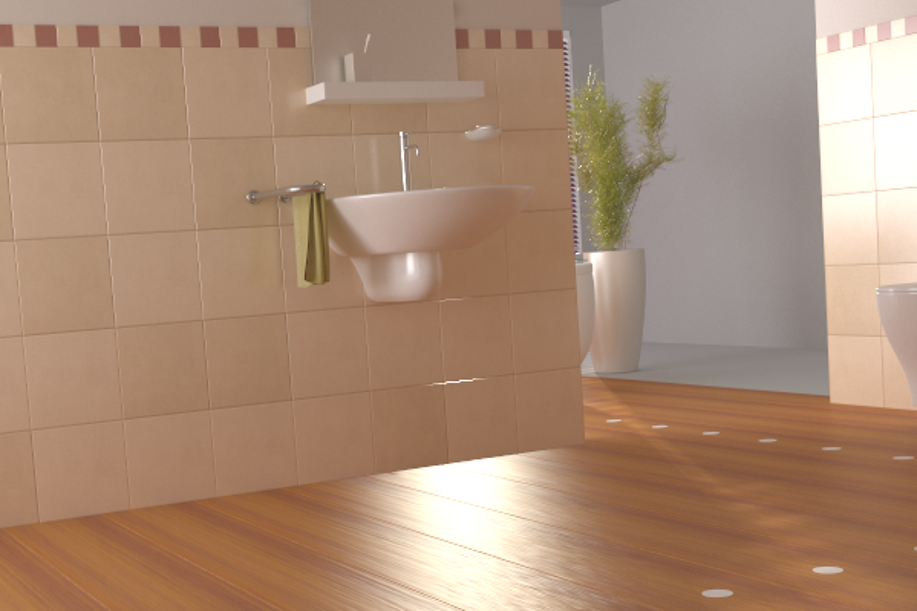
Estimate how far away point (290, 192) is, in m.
3.937
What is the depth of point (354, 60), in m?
4.101
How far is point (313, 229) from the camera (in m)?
3.946
